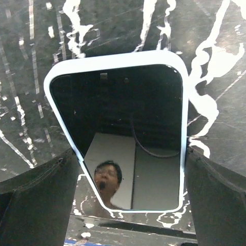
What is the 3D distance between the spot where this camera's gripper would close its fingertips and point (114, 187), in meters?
0.038

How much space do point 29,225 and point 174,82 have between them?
0.288 feet

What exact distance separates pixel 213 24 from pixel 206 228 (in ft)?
0.329

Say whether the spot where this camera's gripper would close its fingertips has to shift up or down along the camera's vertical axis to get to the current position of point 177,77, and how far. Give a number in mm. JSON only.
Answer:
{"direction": "up", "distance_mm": 44}

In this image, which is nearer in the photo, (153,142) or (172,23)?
(172,23)

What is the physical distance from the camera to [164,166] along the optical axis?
14.3 cm

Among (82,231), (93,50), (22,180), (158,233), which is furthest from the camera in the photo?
(82,231)

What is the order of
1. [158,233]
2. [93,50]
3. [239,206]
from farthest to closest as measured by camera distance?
1. [158,233]
2. [93,50]
3. [239,206]

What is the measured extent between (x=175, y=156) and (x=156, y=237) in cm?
17.7

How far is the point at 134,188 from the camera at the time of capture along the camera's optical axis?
6.41 inches

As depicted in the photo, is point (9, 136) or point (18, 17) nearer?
point (18, 17)

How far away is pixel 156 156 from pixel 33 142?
0.098 meters

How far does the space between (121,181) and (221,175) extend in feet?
0.286

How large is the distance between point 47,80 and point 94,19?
0.039m

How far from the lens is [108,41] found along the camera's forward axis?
105 mm

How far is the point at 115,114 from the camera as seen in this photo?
0.120m

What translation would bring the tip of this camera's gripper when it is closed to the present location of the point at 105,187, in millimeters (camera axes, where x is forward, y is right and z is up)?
(19, -21, -33)

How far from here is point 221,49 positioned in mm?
99

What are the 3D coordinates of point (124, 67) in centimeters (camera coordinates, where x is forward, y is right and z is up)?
(9.9, 0.1, 2.7)

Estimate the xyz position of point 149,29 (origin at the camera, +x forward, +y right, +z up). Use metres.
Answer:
(0.098, 0.013, 0.046)

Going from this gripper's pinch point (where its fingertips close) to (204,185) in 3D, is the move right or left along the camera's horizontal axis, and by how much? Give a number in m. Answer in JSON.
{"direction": "right", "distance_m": 0.035}

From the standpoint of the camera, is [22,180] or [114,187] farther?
[114,187]

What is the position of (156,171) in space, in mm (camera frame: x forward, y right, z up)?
(148, 25, -36)

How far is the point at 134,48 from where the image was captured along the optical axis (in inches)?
4.15

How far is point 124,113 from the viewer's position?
0.387 feet

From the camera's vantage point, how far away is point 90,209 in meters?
0.224

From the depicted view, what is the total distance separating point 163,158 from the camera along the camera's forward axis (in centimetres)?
13.8
